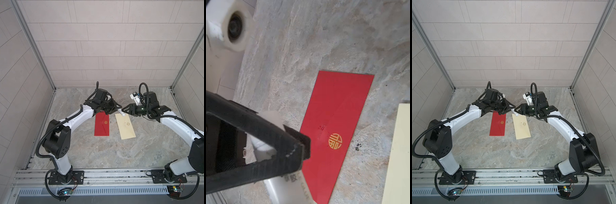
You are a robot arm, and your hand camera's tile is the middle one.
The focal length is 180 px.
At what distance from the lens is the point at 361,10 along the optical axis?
352 mm

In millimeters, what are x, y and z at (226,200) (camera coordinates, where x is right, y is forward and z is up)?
(-271, 517, -310)

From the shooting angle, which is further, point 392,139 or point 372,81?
point 372,81

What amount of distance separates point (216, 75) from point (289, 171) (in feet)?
0.36

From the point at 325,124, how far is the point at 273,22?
36.6cm

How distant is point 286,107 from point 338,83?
142 mm

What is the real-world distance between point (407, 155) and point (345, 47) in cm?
19.9

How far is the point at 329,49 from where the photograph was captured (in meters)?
0.38

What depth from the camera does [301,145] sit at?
0.310ft

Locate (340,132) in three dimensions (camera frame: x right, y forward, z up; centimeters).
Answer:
(5.2, 31.2, -5.1)

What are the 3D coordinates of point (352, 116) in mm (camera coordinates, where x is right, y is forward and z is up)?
(69, 306, -25)

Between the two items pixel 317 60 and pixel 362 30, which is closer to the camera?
pixel 362 30

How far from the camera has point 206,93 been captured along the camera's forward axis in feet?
0.32

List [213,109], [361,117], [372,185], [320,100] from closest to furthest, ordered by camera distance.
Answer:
1. [213,109]
2. [372,185]
3. [361,117]
4. [320,100]

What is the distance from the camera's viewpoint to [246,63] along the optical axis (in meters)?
0.63

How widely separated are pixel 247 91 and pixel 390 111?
0.44 meters

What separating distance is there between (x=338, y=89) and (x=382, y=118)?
3.52 inches

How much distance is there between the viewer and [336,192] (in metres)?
0.29

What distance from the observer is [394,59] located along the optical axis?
0.953 ft

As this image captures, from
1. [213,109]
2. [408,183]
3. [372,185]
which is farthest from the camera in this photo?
[372,185]

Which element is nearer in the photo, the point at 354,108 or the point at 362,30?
the point at 354,108

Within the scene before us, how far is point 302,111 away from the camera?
388 millimetres

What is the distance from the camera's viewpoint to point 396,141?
257 mm
